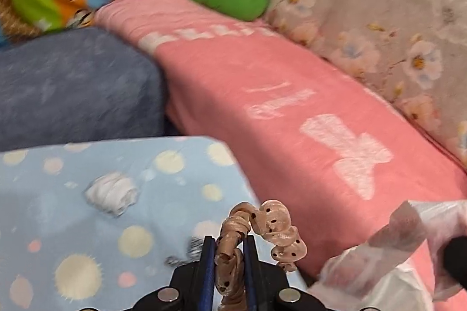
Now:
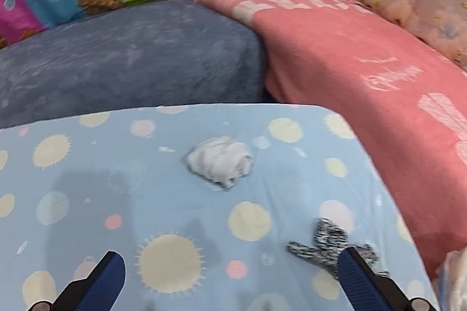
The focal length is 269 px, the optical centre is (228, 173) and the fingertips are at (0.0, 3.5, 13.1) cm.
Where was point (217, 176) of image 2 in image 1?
[109, 207]
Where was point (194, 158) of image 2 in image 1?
[91, 192]
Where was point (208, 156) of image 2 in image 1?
[101, 190]
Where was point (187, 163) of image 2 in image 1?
[86, 196]
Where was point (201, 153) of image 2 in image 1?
[96, 188]
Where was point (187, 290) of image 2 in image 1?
[91, 297]
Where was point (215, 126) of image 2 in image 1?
[110, 162]
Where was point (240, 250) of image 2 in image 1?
[129, 265]
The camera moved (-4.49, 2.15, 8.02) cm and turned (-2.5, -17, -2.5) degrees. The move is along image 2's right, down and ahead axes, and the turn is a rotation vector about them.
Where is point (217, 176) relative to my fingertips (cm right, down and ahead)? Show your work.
Match in image 1: (109, 207)
Lens distortion: too large to triangulate
Depth: about 28.6 cm
Right of the camera = (x - centre x) * depth / focal length = (217 - 228) * 28.6 / 269 = -1.2 cm
Down from the camera = (y - centre y) * depth / focal length = (176 - 173) * 28.6 / 269 = 0.3 cm
Offset = (right, down, depth) - fingertips = (-1.2, 0.3, 28.6) - (0.0, 3.5, 13.1) = (-1.2, -3.2, 15.5) cm
If I closed now, would that point be between the fingertips? no
